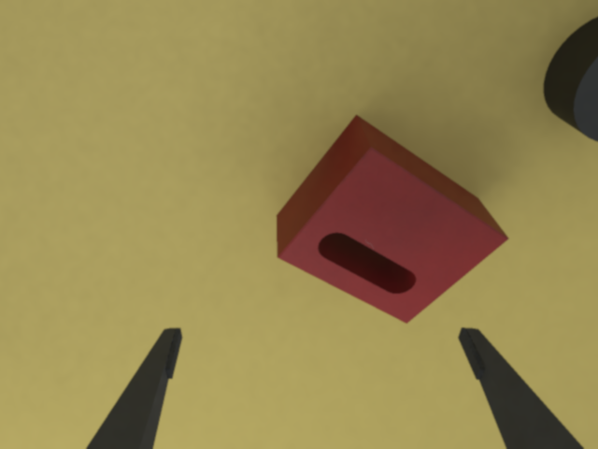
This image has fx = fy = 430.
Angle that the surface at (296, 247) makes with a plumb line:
89°
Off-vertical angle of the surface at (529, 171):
90°
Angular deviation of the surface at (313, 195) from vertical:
0°
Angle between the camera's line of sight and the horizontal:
55°
